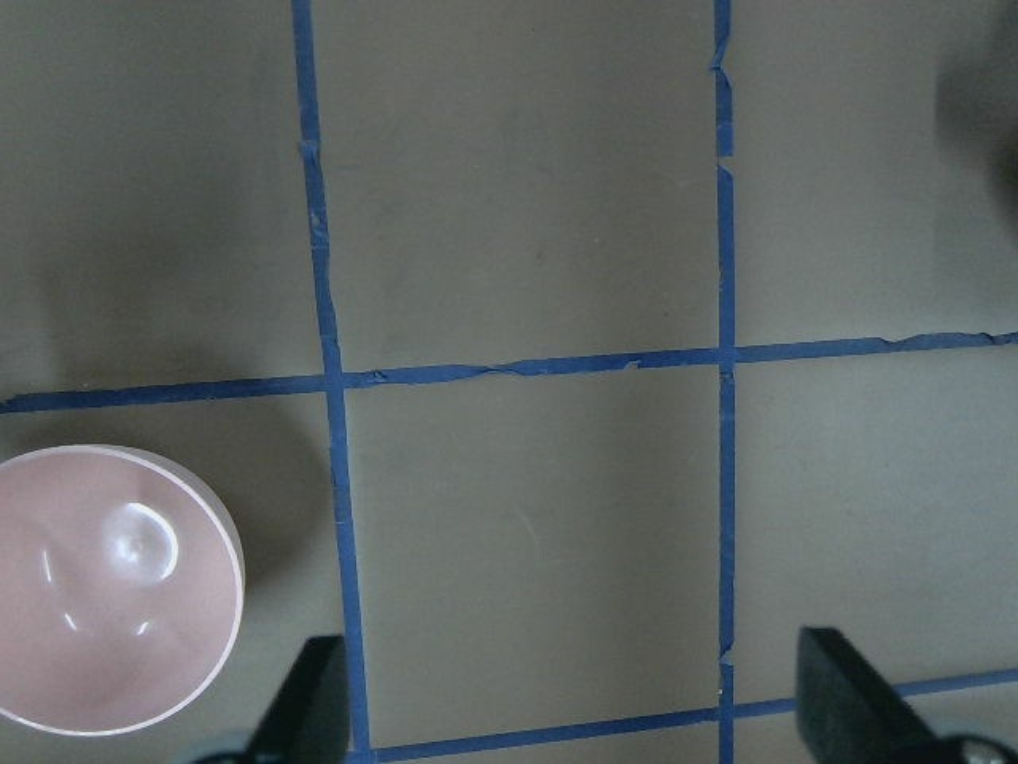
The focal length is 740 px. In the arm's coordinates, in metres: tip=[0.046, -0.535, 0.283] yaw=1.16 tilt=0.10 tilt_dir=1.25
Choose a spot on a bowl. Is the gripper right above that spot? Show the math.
Bowl: pixel (121, 557)
Going straight down, the gripper lands at: (486, 442)
Offset right in the image ≈ -0.209 m
Offset up in the image ≈ -0.061 m
Image right, in the arm's axes = (cos(yaw), sin(yaw)) = (cos(1.16), sin(1.16)) = (0.399, 0.917)
Image up, in the arm's axes = (-sin(yaw), cos(yaw)) = (-0.917, 0.399)
Move = offset right × image right + offset up × image up = -0.209 × (0.399, 0.917) + (-0.061) × (-0.917, 0.399) = (-0.027, -0.216) m
Target = tip + move = (0.046, -0.535) + (-0.027, -0.216) = (0.019, -0.751) m
Length of the move = √((-0.027)² + (-0.216)²) = 0.218 m
Lined up (within 0.02 m)? 0.218 ≥ 0.02, so no
